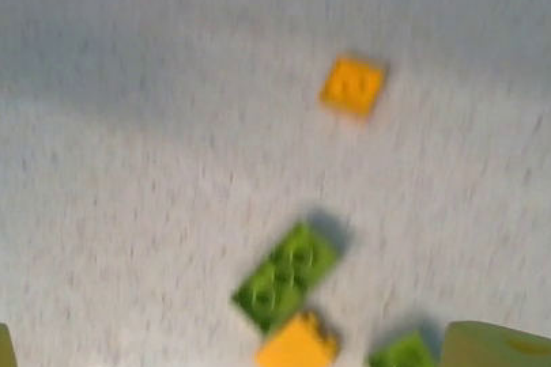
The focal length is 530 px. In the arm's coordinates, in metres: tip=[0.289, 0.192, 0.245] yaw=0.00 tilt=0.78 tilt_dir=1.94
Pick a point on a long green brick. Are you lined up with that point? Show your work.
Long green brick: pixel (272, 294)
Going straight down, the gripper lands at: (361, 305)
Offset right in the image ≈ -0.047 m
Offset up in the image ≈ 0.007 m
Image right, in the arm's axes = (cos(yaw), sin(yaw)) = (cos(0.00), sin(0.00)) = (1.000, 0.000)
Image up, in the arm's axes = (-sin(yaw), cos(yaw)) = (0.000, 1.000)
Move = offset right × image right + offset up × image up = -0.047 × (1.000, 0.000) + 0.007 × (0.000, 1.000) = (-0.047, 0.007) m
Target = tip + move = (0.289, 0.192) + (-0.047, 0.007) = (0.242, 0.199) m
Length of the move = √((-0.047)² + 0.007²) = 0.048 m
Lined up (within 0.02 m)? 0.048 ≥ 0.02, so no
